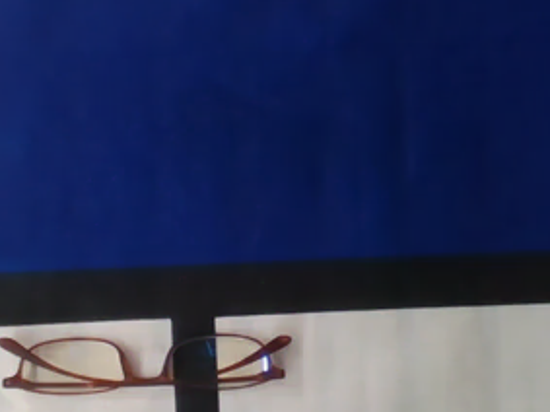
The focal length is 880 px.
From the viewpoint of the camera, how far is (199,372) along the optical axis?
42.0 cm

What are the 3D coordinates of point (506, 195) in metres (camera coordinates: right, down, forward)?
(0.112, -0.005, 0.430)

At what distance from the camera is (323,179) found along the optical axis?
1.399 ft

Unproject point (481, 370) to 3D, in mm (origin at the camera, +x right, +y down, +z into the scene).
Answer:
(100, 79, 425)

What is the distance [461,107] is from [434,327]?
10.7 cm

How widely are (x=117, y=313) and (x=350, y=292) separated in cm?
11.3

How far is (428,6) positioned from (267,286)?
0.156 metres

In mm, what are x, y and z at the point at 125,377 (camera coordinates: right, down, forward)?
(-72, 82, 416)

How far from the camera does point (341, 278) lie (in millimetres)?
424

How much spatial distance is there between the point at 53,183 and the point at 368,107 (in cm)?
15.6

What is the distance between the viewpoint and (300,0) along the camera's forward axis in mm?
430

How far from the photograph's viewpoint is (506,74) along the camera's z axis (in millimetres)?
433

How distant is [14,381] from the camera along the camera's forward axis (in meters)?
0.406

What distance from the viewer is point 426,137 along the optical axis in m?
0.429

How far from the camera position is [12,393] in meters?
0.415

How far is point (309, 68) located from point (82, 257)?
14.3 centimetres

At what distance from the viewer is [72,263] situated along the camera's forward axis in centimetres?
41.9

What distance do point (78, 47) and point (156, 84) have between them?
4.1 cm
